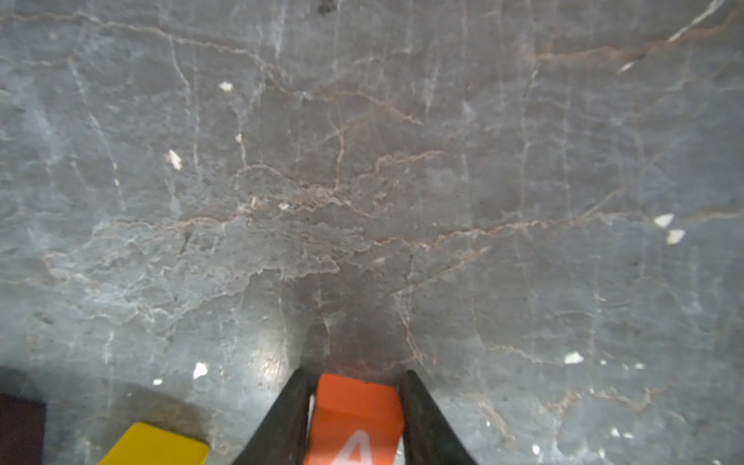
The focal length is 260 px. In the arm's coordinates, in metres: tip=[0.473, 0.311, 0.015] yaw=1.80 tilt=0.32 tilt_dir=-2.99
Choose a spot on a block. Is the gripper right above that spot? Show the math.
Block: at (356, 418)
Where the gripper would land: (360, 381)
Offset right in the image: about -0.001 m
Offset up in the image: about -0.002 m
Image right, in the arm's axes = (cos(yaw), sin(yaw)) = (cos(1.80), sin(1.80)) = (-0.227, 0.974)
Image up, in the arm's axes = (-sin(yaw), cos(yaw)) = (-0.974, -0.227)
Move = offset right * image right + offset up * image up = -0.001 * (-0.227, 0.974) + (-0.002) * (-0.974, -0.227) = (0.002, -0.001) m
Goal = tip + move = (0.473, 0.311) + (0.002, -0.001) = (0.475, 0.310) m
Length of the move = sqrt(0.002^2 + (-0.001)^2) = 0.002 m
Lined up (within 0.02 m)? 0.002 < 0.02, so yes
